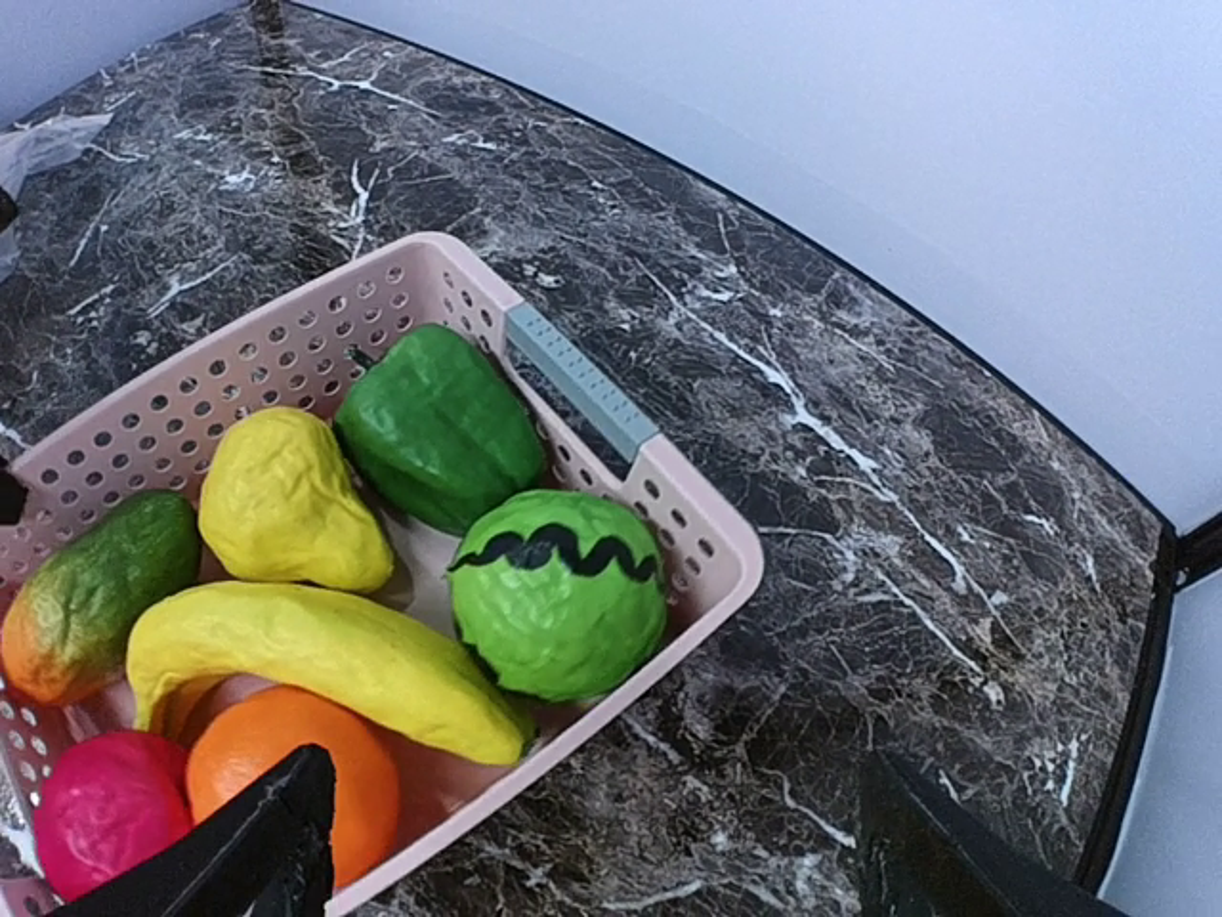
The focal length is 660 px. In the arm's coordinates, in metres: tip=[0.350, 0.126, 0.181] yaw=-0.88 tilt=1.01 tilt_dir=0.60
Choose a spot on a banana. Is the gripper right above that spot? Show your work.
Banana: pixel (333, 644)
Spot straight below the gripper: (537, 812)
Offset right in the picture ≈ -0.071 m
Offset up in the picture ≈ 0.046 m
Picture right, in the arm's axes = (cos(yaw), sin(yaw)) = (cos(-0.88), sin(-0.88)) = (0.637, -0.771)
Picture up, in the arm's axes = (-sin(yaw), cos(yaw)) = (0.771, 0.637)
Move = offset right · picture right + offset up · picture up = -0.071 · (0.637, -0.771) + 0.046 · (0.771, 0.637) = (-0.010, 0.084) m
Goal = tip + move = (0.350, 0.126) + (-0.010, 0.084) = (0.340, 0.210) m
Length of the move = √((-0.010)² + 0.084²) = 0.085 m
Lined up (within 0.02 m)? 0.085 ≥ 0.02, so no
